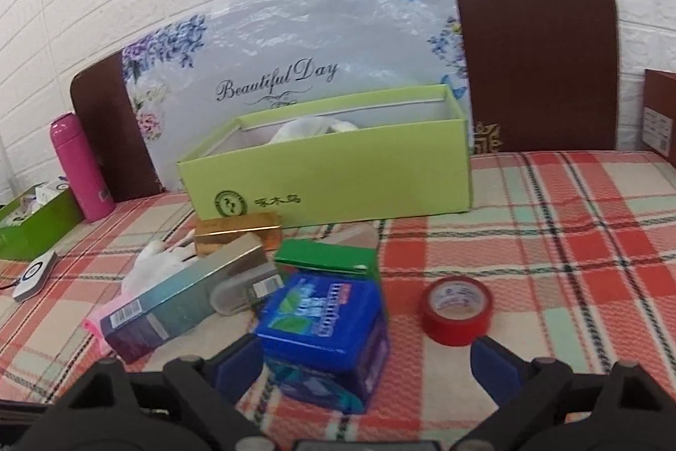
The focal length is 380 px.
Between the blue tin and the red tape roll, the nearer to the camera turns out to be the blue tin.
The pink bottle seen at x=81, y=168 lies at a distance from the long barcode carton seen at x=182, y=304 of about 45.2 cm.
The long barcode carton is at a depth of 25.7 cm.
